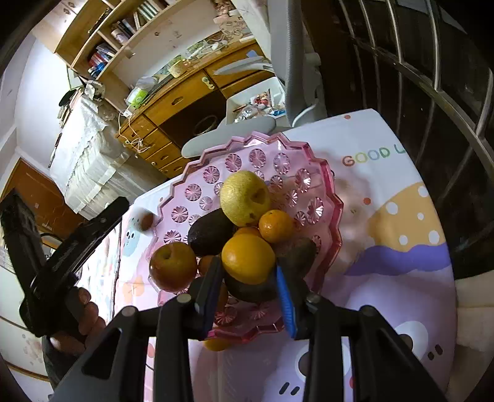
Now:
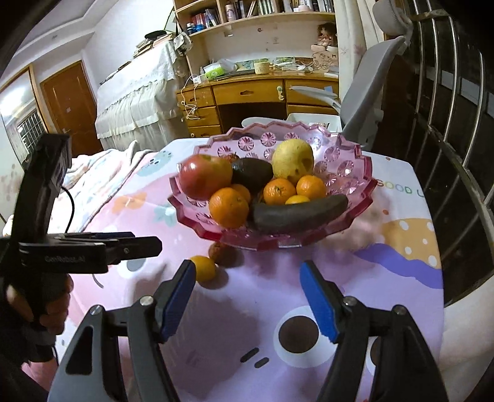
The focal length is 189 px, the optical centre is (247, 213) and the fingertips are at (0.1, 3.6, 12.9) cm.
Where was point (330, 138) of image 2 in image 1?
[271, 145]
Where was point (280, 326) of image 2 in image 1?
[298, 362]
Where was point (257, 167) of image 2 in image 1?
[213, 220]
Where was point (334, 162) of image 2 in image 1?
[288, 174]
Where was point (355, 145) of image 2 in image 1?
[302, 142]
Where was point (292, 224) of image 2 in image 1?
[273, 290]
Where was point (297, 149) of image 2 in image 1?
[240, 193]
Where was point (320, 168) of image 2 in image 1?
[276, 183]
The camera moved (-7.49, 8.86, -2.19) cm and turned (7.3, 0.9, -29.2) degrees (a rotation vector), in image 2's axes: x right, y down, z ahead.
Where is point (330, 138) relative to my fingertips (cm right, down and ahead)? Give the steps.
Match in image 1: (271, 145)
Lens distortion: too large to triangulate
Depth by eye ≈ 27.7 cm
Right of the camera ≈ 13.7 cm
Down from the camera ≈ -12.3 cm
Offset = (right, down, depth) − fingertips = (13.7, -12.3, 27.7) − (0.1, 3.6, 12.9) = (13.6, -15.9, 14.8) cm
Between the fingers? no
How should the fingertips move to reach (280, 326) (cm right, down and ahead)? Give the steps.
Match in image 1: (298, 362)
Lens distortion: too large to triangulate
Depth by eye ≈ 16.4 cm
Right of the camera ≈ 3.3 cm
Down from the camera ≈ 11.4 cm
Offset = (right, down, depth) − fingertips = (3.3, 11.4, 16.4) − (0.1, 3.6, 12.9) = (3.2, 7.8, 3.5) cm
Between the fingers? no
